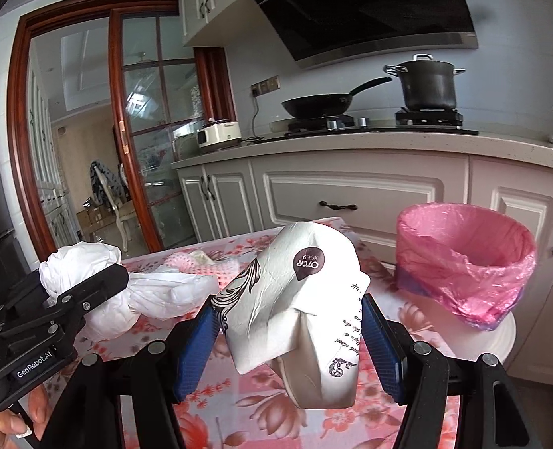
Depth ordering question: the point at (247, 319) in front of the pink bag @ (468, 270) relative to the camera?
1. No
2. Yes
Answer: 2
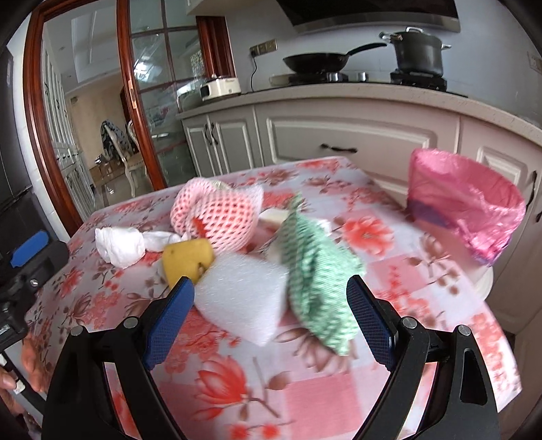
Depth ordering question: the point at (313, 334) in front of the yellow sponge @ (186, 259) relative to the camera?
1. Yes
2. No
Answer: 1
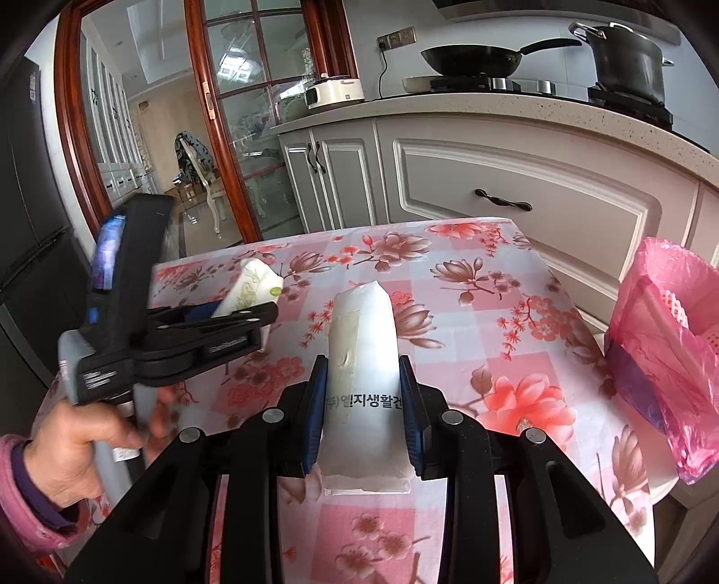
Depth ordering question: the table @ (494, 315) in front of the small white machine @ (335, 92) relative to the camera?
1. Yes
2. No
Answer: 1
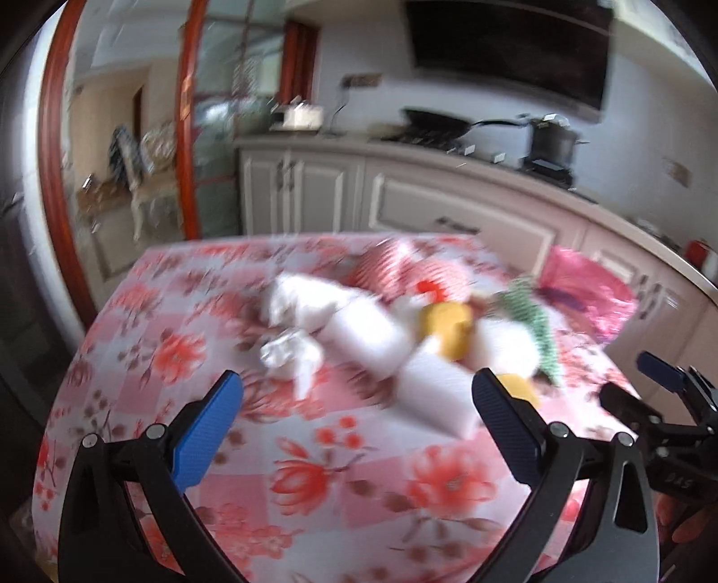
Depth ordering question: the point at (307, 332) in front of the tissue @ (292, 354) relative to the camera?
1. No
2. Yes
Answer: 1
